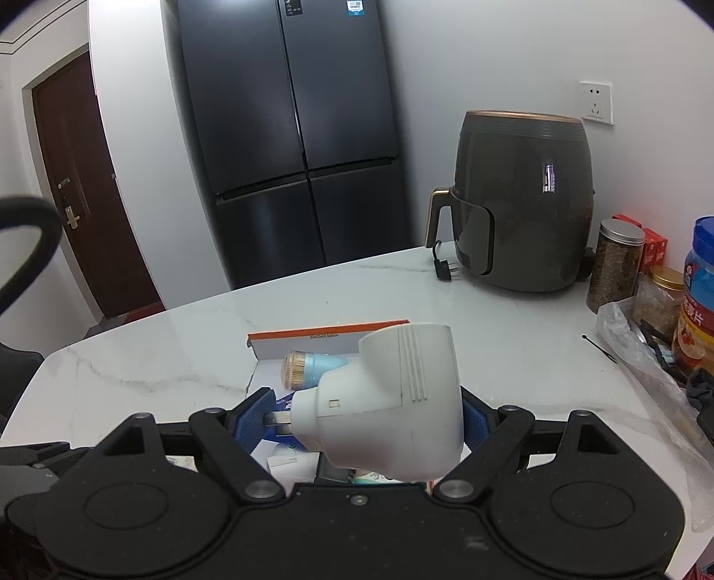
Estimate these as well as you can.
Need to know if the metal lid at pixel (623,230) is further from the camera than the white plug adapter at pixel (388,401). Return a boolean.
true
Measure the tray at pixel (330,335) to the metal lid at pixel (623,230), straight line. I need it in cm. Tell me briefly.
About 46.1 cm.
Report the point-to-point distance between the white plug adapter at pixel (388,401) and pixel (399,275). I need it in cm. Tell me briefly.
Roughly 53.7 cm.
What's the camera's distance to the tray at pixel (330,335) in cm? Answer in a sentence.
The tray at pixel (330,335) sits about 44.0 cm away.
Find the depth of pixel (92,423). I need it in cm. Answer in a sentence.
Its depth is about 38.8 cm.
